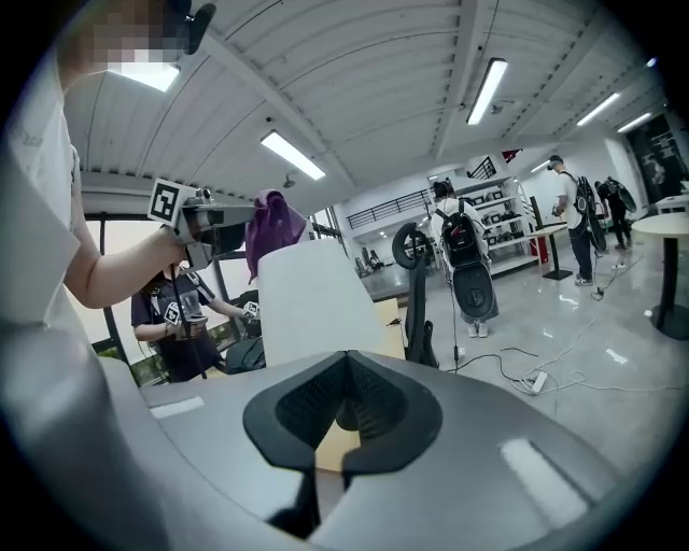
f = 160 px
For this image, determine the depth of the surface at (209, 366). Answer in metres. No need to be exact.

0.7

What's the depth of the shade at (313, 297) in this frame? Answer in metres. No need to be exact.

0.2

What depth does the camera see the surface at (231, 338) at? Answer in metres. No need to be exact.

2.3

Not the pixel distance, the real one: how far is the surface at (209, 366) from the surface at (351, 277)? Answer in metres. No need to be exact.

1.0

